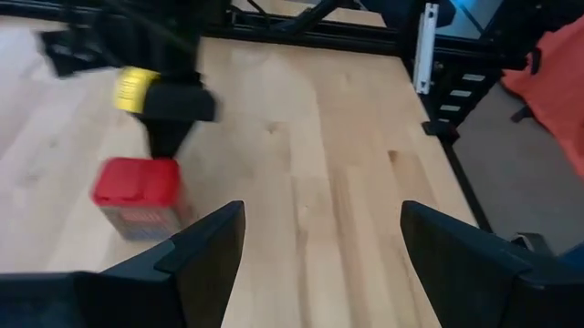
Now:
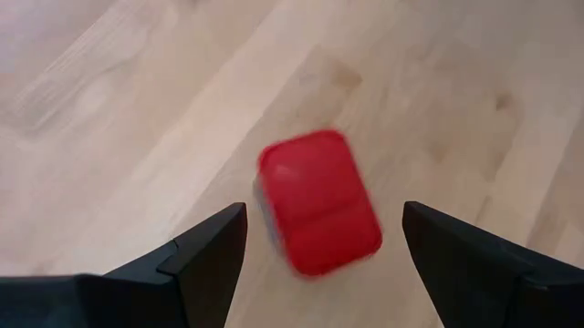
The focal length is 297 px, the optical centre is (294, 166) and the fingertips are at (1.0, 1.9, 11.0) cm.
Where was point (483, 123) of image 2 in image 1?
[267, 144]
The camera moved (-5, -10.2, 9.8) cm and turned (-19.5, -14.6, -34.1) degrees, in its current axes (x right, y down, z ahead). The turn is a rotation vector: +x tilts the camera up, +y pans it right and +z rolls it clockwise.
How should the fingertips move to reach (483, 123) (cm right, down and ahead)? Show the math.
Match in image 1: (267, 144)
Lens distortion: small
Without the rotation = (267, 144) rotated by (19.5, 14.6, 34.1) degrees = (391, 51)
Parallax in x = 391 - 483 = -92 px
Pixels from centre = 391 - 294 = 97 px
Depth = (focal length * move right - pixels from centre * move ahead) / parallax = (297 * (-5) - 97 * 9.8) / (-92) = (-1485 - 950.6) / (-92) = -2435.6 / (-92) = 26.5 cm
Right of the camera ~ 17.1 cm
Down from the camera ~ -3.9 cm
From the fingertips = (right, down, depth) - fingertips = (17.1, -3.9, 26.5) - (1.0, 1.9, 11.0) = (16.1, -5.8, 15.5) cm
Between the fingers? no
